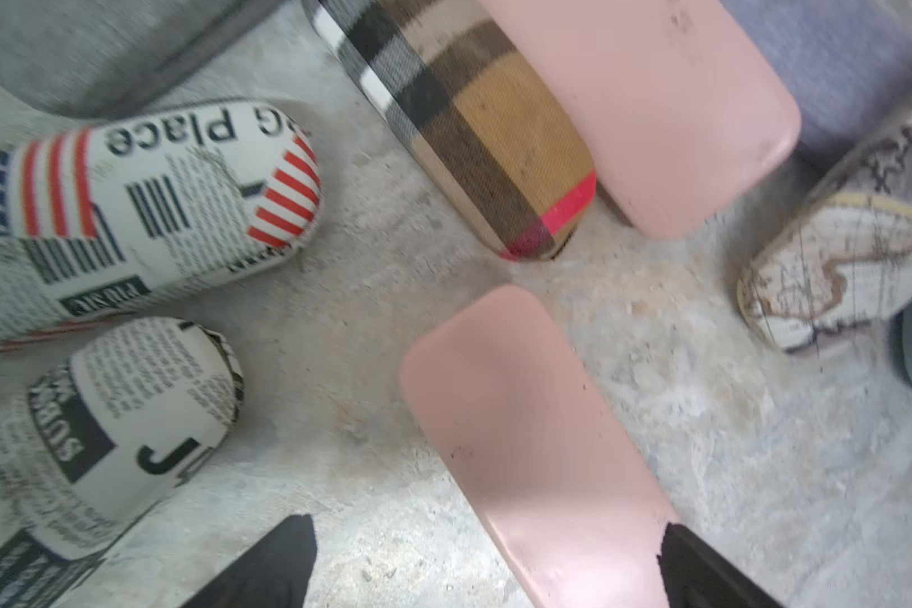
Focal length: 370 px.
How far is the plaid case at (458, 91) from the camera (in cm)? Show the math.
Real span ≈ 5.8 cm
Edge pixels: (399, 138), (514, 47)
Apparent span = √((514 - 399)² + (138 - 47)²) = 147 px
Distance from the camera = focal length · real span / apparent span = 370 · 5.8 / 147 = 14.6 cm
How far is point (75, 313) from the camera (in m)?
0.14
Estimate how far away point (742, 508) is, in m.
0.19
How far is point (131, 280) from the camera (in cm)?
13.8
